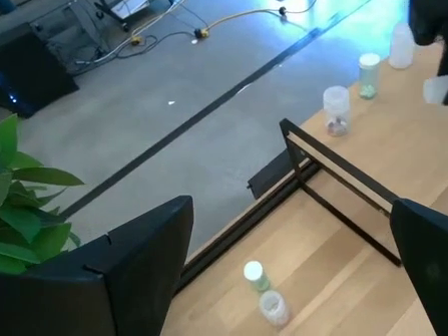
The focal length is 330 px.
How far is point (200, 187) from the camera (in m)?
1.695
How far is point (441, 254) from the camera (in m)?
0.079
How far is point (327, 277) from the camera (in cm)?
46.8
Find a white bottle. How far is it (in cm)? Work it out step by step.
Position in the image: (402, 45)
Edge pixels: (400, 69), (405, 22)
Size in pixels = sqrt((405 - 400)**2 + (69 - 22)**2) = 47 px
True size ~ 6.7 cm
Depth = focal length * true size / size in pixels = 330 * 6.7 / 47 = 47.0 cm
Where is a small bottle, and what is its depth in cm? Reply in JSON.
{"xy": [371, 59], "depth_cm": 42.5}
